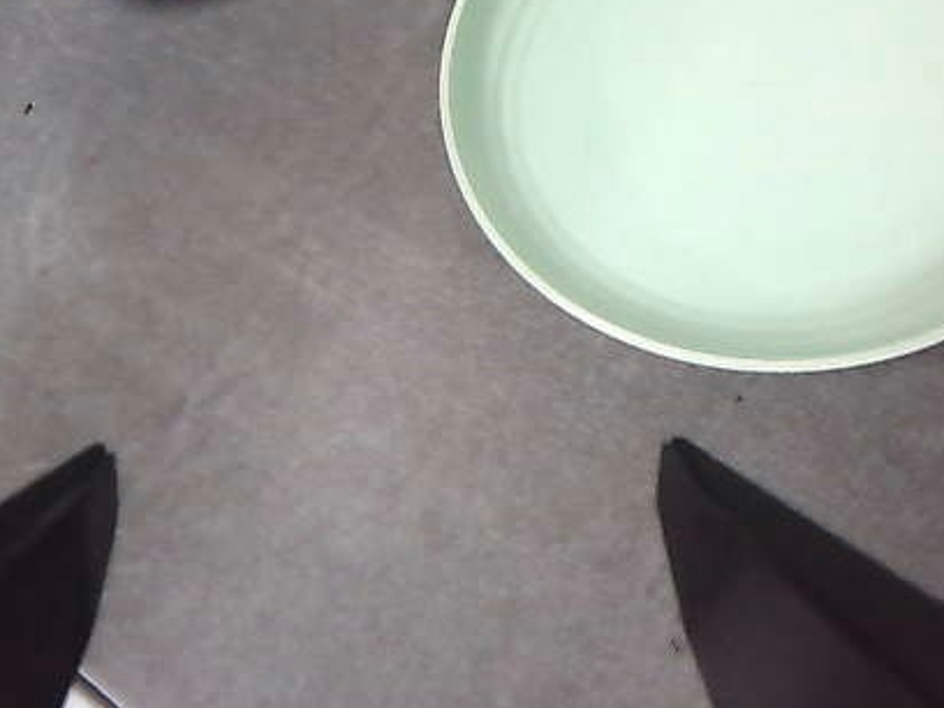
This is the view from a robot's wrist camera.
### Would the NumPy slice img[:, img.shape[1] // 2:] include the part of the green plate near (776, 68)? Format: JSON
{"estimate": "yes"}

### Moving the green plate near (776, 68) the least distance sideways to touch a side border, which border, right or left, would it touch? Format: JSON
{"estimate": "right"}

